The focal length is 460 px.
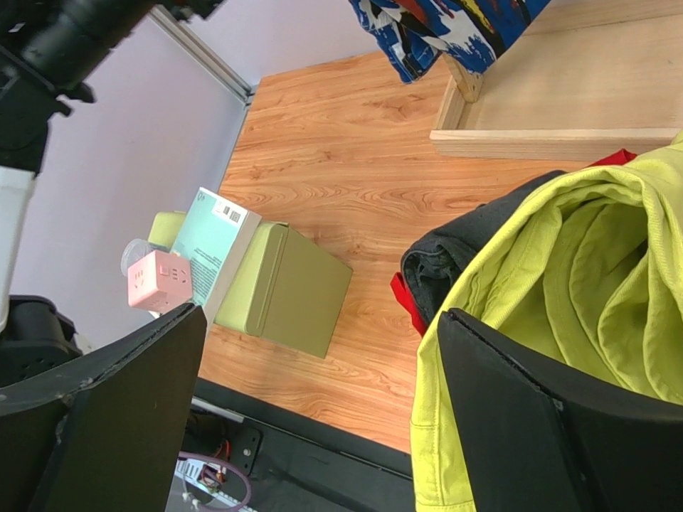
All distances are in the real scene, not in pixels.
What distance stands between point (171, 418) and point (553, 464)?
8.8 centimetres

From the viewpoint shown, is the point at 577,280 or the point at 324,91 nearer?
the point at 577,280

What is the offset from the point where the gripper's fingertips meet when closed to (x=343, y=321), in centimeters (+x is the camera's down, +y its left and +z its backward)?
(8.6, -1.0, -57.7)

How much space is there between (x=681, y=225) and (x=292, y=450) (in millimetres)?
609

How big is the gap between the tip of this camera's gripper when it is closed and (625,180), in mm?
160

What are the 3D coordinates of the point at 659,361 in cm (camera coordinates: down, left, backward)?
(5.8, -17.3, -25.5)

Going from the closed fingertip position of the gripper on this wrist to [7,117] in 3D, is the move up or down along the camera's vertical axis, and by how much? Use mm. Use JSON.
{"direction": "up", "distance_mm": 124}

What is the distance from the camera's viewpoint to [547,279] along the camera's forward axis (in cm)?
29.6

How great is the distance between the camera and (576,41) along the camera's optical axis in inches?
27.05

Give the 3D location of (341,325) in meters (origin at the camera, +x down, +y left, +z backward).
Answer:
(0.110, 0.000, -0.726)

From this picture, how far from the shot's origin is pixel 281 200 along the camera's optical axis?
0.911m

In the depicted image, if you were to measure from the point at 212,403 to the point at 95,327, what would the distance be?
303mm

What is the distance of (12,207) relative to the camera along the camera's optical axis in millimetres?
379

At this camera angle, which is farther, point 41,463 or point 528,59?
point 528,59

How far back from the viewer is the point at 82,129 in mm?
856

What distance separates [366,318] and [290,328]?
125 mm

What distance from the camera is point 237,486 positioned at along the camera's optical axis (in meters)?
0.709

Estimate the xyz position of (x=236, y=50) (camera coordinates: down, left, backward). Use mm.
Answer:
(-472, 242, -1038)

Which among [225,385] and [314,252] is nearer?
[314,252]

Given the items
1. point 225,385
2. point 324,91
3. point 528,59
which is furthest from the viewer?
point 324,91

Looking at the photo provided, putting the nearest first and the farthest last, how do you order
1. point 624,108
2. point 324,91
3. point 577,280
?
point 577,280 < point 624,108 < point 324,91

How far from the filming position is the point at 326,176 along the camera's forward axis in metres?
0.869

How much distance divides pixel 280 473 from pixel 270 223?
14.90 inches

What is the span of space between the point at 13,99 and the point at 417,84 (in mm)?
656

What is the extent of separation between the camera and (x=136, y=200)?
95.5cm

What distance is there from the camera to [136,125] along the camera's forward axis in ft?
3.098

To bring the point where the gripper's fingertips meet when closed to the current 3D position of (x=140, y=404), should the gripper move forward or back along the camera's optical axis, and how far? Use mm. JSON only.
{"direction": "back", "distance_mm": 54}
